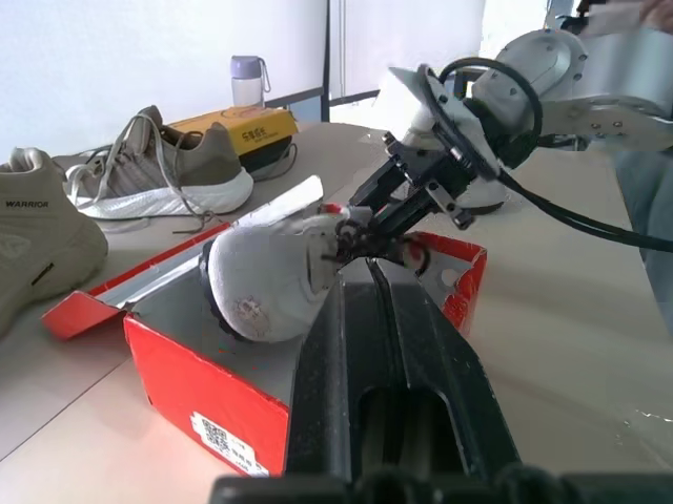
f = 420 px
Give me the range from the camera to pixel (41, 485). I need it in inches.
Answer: 8.9 inches.
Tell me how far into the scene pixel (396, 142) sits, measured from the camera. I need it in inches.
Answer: 10.6 inches.
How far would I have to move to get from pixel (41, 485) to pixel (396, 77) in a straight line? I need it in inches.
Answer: 12.1 inches.
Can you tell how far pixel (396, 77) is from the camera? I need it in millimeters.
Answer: 243 millimeters.
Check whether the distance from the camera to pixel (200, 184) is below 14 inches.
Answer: Nope.
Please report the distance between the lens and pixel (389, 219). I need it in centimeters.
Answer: 29.7 centimeters.
